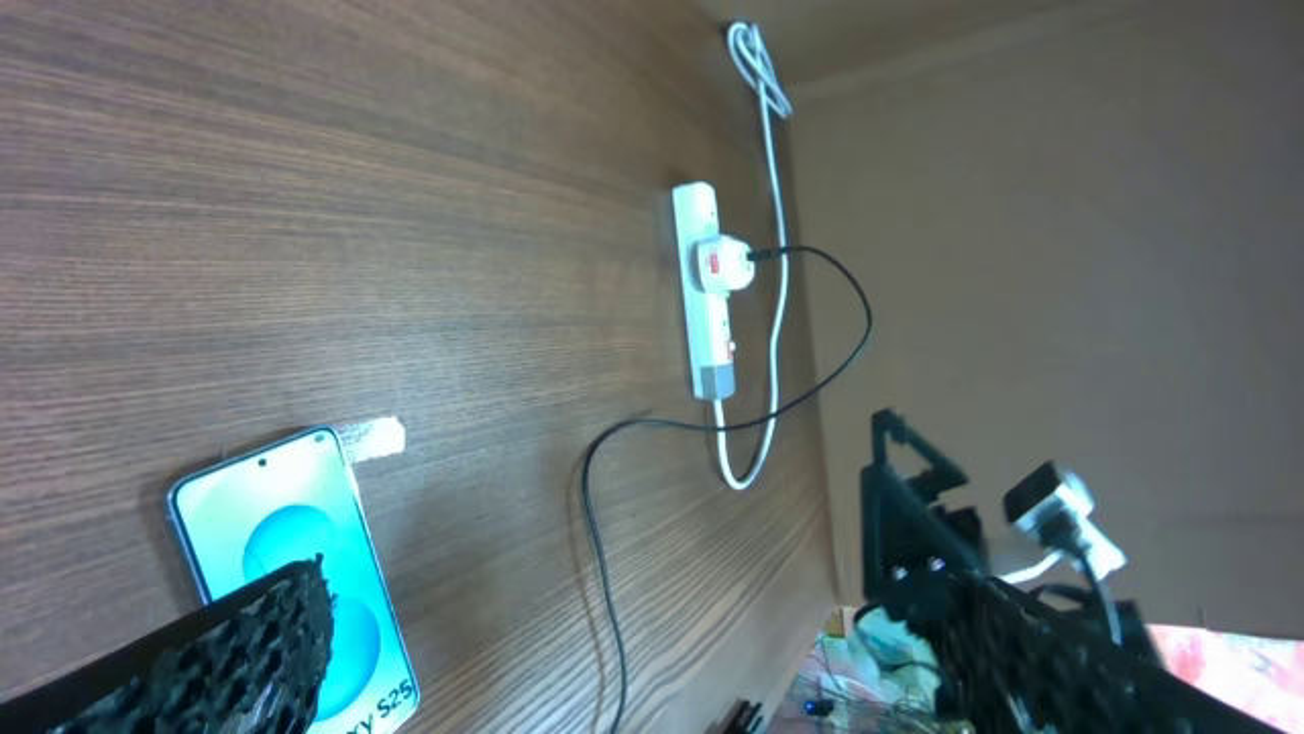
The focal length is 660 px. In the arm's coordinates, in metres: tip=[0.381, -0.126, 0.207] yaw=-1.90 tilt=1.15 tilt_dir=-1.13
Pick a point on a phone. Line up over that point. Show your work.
Phone: at (265, 508)
Going straight down, the gripper lands at: (53, 552)
Offset right in the picture ≈ 0.061 m
Offset up in the picture ≈ 0.016 m
Picture right, in the arm's axes = (cos(yaw), sin(yaw)) = (cos(-1.90), sin(-1.90)) = (-0.323, -0.946)
Picture up, in the arm's axes = (-sin(yaw), cos(yaw)) = (0.946, -0.323)
Move = offset right × picture right + offset up × picture up = 0.061 × (-0.323, -0.946) + 0.016 × (0.946, -0.323) = (-0.005, -0.063) m
New position = tip + move = (0.381, -0.126) + (-0.005, -0.063) = (0.376, -0.189) m
Distance to move = √((-0.005)² + (-0.063)²) = 0.063 m
Lined up before the move (within 0.02 m)? 0.063 ≥ 0.02, so no
